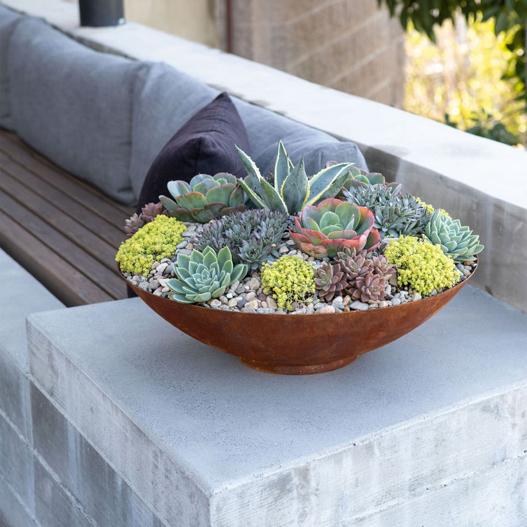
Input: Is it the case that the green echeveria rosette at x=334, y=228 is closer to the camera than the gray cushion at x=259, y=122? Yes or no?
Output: yes
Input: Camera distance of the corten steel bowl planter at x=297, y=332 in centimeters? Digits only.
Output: 216
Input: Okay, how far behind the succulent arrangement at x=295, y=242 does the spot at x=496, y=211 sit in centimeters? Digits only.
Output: 39
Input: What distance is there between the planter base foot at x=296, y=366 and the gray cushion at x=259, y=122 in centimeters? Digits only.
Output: 95
